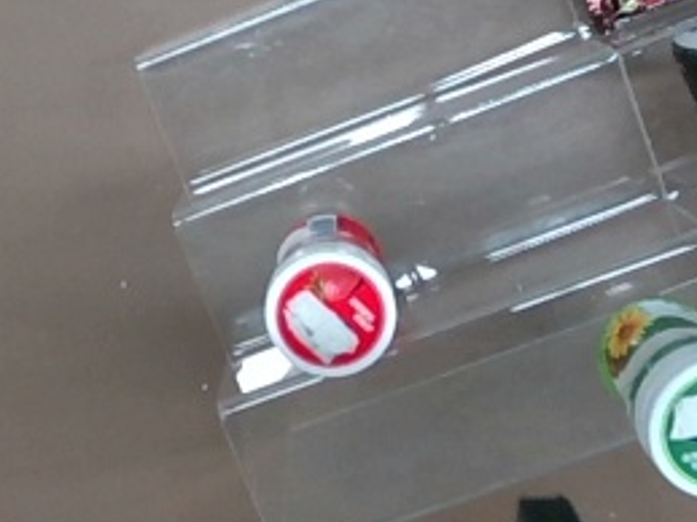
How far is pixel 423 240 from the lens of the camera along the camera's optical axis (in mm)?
591

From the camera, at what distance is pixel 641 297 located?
18.17 inches

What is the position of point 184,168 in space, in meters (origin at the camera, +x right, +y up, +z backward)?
(-0.090, 0.051, -0.581)

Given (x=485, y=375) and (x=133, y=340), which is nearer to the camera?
(x=485, y=375)

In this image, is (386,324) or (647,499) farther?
(647,499)

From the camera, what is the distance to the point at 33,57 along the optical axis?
0.566 m

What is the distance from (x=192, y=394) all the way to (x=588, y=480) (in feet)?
0.748

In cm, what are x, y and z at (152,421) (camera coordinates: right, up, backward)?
(-11.2, -9.1, -61.7)

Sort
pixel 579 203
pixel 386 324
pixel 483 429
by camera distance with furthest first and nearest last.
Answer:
pixel 579 203, pixel 483 429, pixel 386 324

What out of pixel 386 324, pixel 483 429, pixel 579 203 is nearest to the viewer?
pixel 386 324

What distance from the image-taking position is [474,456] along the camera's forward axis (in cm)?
53.2

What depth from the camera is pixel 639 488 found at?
24.78 inches

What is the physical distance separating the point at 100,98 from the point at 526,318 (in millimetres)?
260

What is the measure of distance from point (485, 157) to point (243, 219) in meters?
0.135

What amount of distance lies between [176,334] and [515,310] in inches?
7.41

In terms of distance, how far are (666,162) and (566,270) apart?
7.9cm

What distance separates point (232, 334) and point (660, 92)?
26.5 centimetres

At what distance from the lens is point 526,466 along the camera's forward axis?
0.529 metres

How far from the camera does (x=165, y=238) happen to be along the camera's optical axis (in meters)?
0.591

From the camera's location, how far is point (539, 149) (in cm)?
58.0

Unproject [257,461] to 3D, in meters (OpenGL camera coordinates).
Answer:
(-0.047, -0.101, -0.556)

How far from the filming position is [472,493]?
1.757 ft
